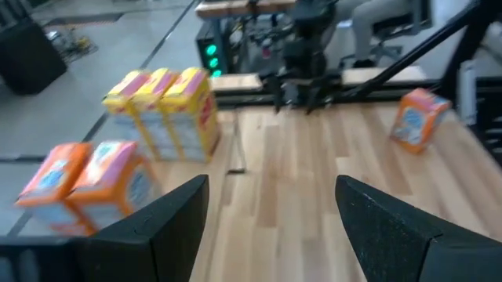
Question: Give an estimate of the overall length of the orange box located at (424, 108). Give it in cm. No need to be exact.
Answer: Looks like 13 centimeters.

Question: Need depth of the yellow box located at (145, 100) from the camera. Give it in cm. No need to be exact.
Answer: Approximately 34 centimeters.

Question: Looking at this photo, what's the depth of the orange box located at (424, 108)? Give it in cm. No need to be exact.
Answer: The camera is 50 centimeters from the orange box located at (424, 108).

